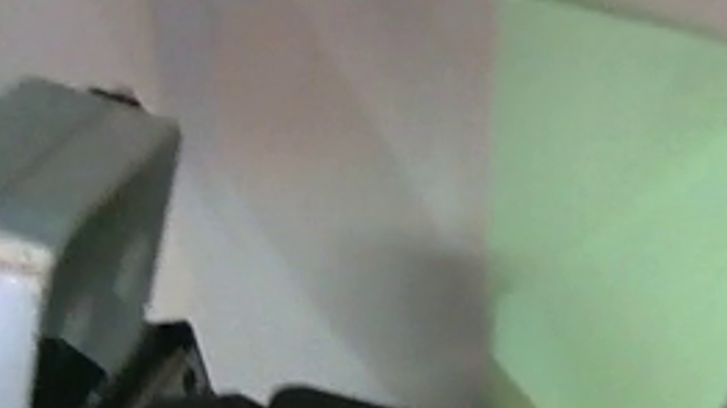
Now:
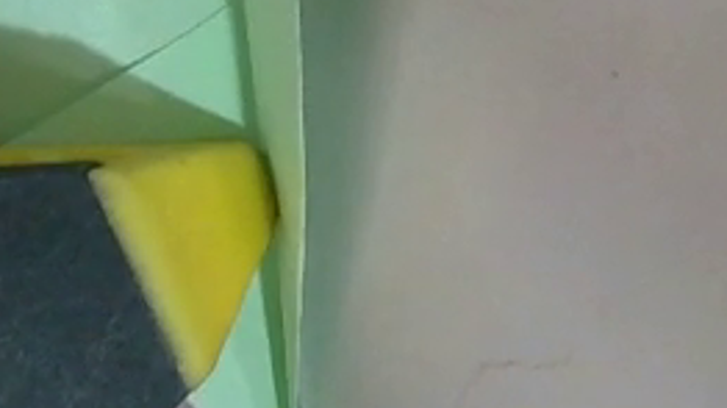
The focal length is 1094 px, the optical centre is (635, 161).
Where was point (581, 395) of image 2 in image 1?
out of view
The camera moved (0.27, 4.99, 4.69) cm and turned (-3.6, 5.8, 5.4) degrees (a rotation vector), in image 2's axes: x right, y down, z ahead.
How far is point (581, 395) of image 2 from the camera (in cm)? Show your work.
Match in image 1: out of view, so can't triangulate
Depth: about 14.3 cm
